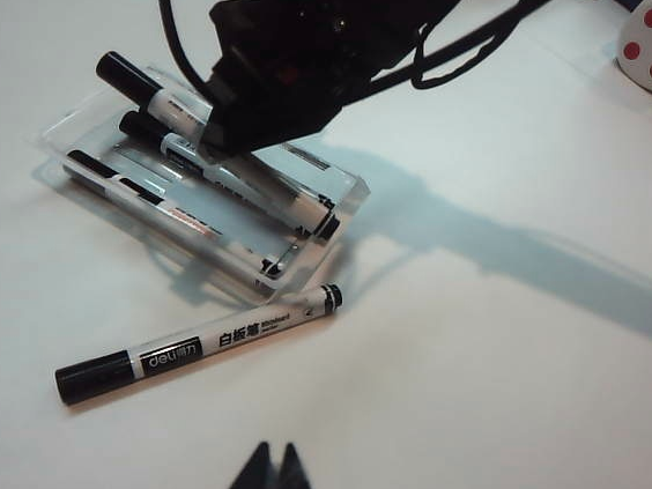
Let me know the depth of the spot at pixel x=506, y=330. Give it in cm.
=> 31.0 cm
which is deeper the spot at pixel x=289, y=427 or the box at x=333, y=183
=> The box at x=333, y=183
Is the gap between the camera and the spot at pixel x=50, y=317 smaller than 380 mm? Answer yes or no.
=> Yes
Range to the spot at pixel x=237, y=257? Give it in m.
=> 0.291 m
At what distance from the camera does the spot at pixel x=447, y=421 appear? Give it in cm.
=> 26.7 cm
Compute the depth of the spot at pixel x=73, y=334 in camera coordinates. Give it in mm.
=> 256 mm
